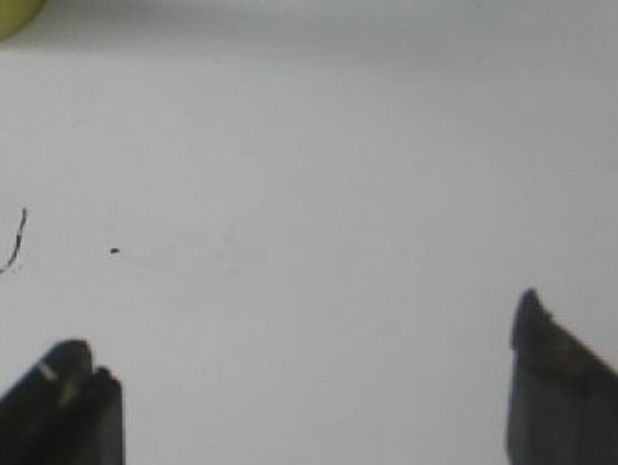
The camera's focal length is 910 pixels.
Judging by eye, pixel (433, 373) is 334 mm from the camera.
A straight line from pixel (433, 373) to pixel (424, 364) would be 5 mm long.
A string stretched from pixel (443, 63) to pixel (243, 141) would measure 94 mm.
The distance from pixel (187, 212) to pixel (291, 199) is 40 mm.
The distance between the lens and pixel (291, 199) is 353 mm.
The depth of pixel (424, 364) is 335 mm.
From the lens, pixel (187, 212) is about 346 mm away.
